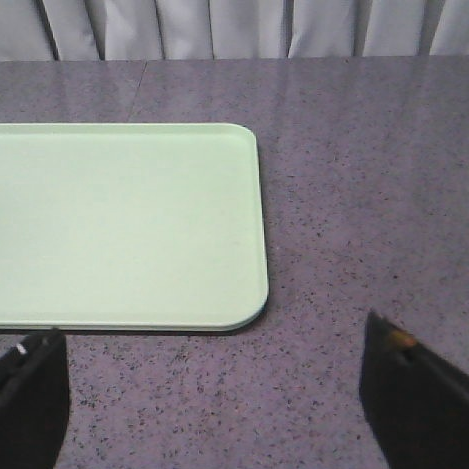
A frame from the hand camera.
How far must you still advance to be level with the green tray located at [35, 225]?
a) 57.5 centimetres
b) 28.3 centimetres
b) 28.3 centimetres
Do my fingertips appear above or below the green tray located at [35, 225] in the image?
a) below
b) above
a) below
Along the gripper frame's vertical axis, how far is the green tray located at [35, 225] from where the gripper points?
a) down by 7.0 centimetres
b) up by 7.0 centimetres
a) down by 7.0 centimetres
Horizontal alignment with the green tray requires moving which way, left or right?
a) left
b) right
a) left
